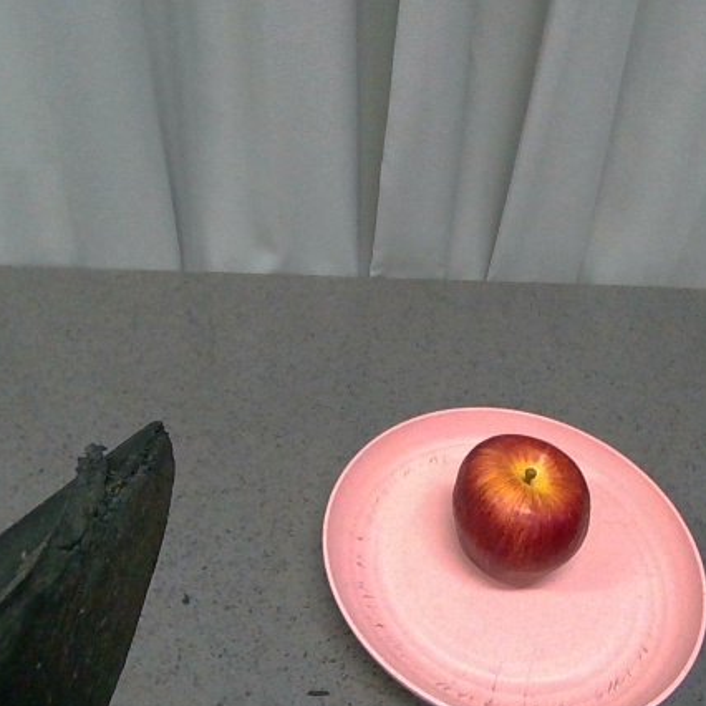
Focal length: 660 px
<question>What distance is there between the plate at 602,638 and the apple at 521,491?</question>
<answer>96 mm</answer>
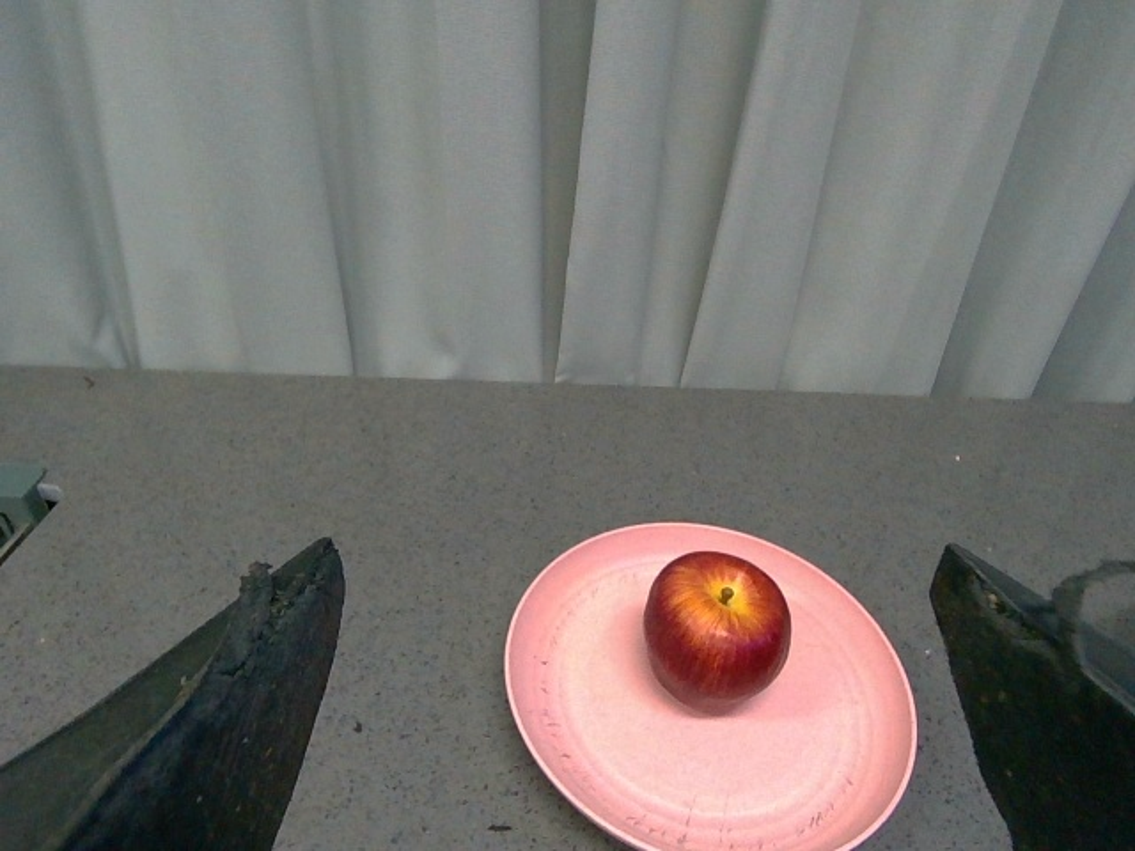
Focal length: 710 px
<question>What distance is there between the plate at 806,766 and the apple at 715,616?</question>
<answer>95 mm</answer>
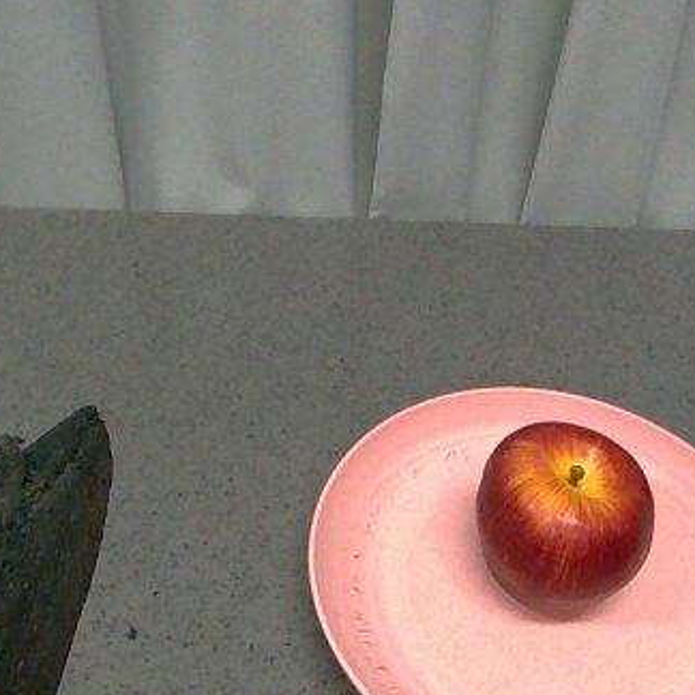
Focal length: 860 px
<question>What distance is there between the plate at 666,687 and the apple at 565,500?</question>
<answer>94 mm</answer>
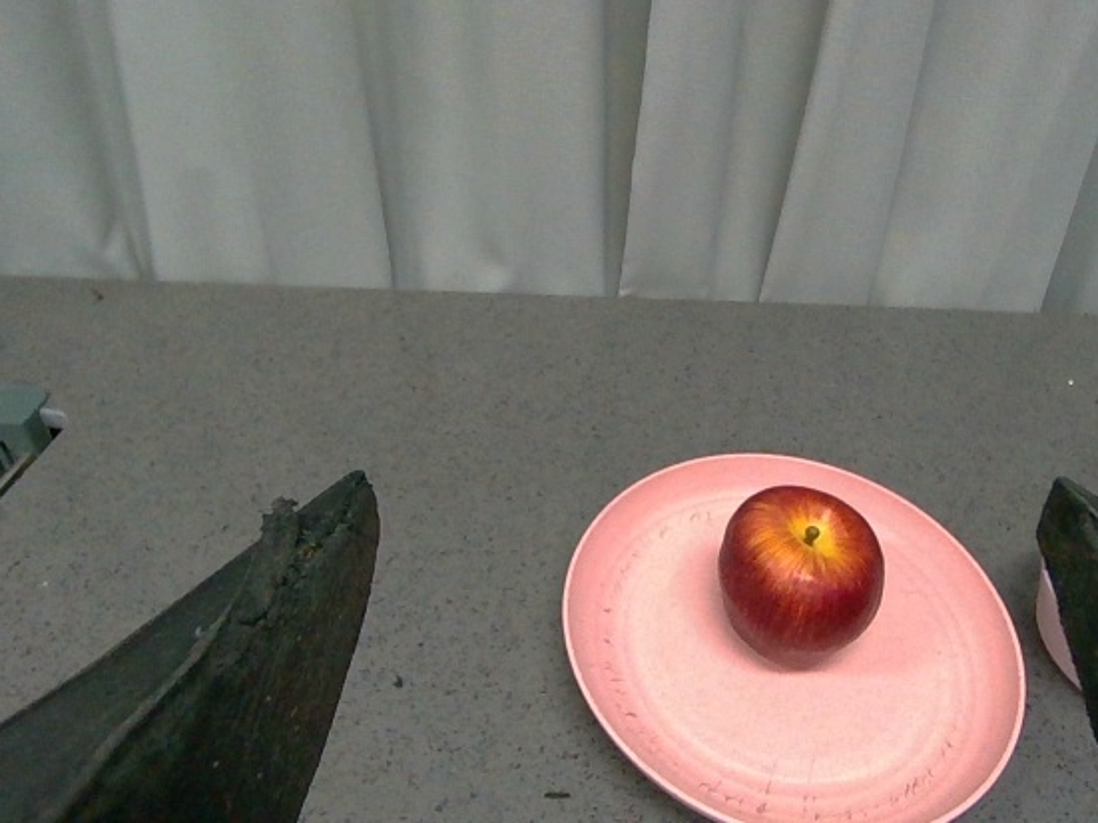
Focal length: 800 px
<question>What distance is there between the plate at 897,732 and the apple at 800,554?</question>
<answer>96 mm</answer>
